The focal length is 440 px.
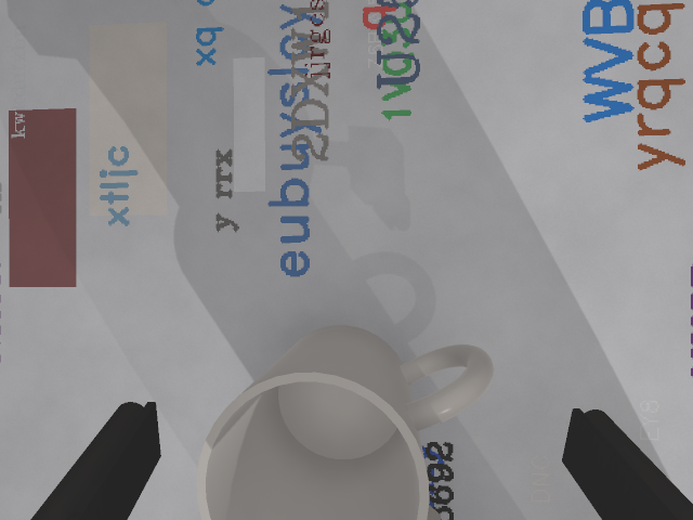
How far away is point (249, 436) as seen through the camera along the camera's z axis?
0.19 metres

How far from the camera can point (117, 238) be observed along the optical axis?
25.2cm

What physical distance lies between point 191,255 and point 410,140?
137 millimetres

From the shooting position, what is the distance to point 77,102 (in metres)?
0.25

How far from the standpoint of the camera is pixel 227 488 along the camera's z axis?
15.9 centimetres

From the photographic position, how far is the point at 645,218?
227 millimetres

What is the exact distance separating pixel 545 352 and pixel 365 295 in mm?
99

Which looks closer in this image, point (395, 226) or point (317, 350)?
point (317, 350)

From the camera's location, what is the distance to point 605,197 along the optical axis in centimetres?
22.9

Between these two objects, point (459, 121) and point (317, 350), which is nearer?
point (317, 350)

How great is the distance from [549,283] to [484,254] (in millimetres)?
37

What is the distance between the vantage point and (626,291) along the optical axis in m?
0.23

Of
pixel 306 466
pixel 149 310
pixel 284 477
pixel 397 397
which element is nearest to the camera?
pixel 397 397

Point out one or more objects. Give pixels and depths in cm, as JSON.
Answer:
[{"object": "mug", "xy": [334, 431], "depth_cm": 23.7}]

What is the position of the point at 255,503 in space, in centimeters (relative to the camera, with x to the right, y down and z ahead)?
(-3.5, 9.4, 17.1)

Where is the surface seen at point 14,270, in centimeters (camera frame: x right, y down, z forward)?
(-19.3, 0.6, 25.7)

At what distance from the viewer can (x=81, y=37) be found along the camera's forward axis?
0.833 ft

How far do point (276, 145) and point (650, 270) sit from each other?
0.21 m
